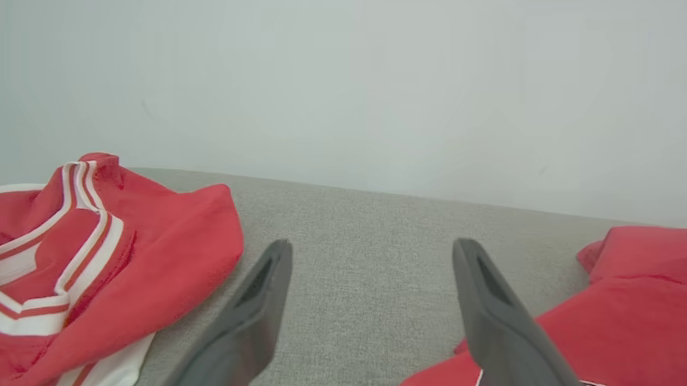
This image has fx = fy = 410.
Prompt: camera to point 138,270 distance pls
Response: 0.225 m

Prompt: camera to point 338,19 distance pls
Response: 0.538 m

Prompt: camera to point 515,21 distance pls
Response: 0.523 m

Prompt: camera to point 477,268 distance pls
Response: 0.092 m

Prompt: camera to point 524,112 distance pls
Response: 0.561 m

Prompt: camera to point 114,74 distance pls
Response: 0.581 m

